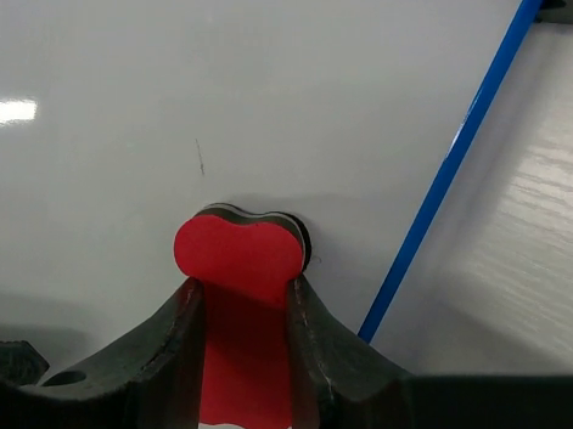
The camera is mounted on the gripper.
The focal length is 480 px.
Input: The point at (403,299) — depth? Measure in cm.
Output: 16.8
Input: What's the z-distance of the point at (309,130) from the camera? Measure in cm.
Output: 14.9
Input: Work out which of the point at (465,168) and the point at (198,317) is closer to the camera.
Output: point at (198,317)
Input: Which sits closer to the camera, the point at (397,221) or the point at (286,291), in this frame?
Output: point at (286,291)
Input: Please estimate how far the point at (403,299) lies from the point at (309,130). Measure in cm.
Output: 6.7
